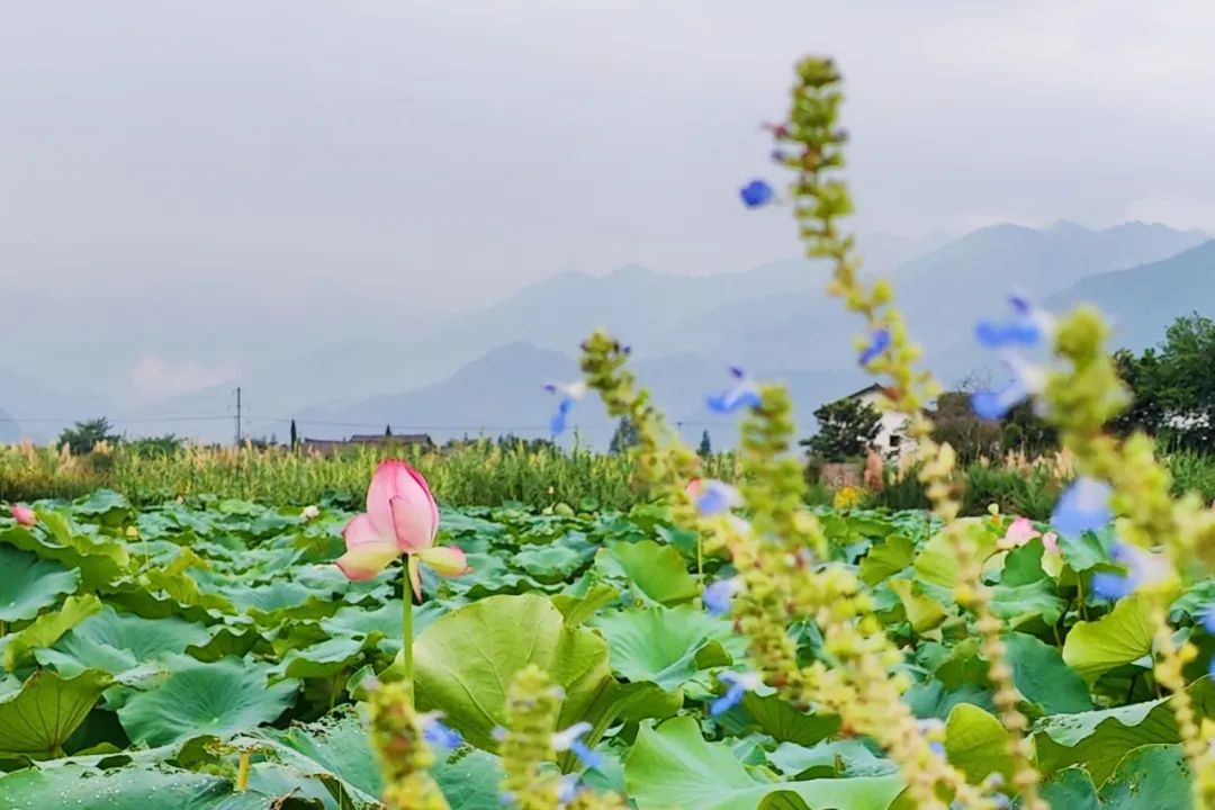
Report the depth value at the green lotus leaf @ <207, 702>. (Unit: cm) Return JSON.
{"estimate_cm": 373.3}

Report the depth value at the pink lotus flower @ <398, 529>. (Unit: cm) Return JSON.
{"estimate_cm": 297.2}

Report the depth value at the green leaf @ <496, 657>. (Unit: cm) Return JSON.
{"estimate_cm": 297.7}

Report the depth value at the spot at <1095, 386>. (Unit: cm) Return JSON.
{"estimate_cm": 155.4}

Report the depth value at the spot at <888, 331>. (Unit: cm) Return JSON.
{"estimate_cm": 171.6}

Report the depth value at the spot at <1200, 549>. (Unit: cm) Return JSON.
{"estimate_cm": 157.1}

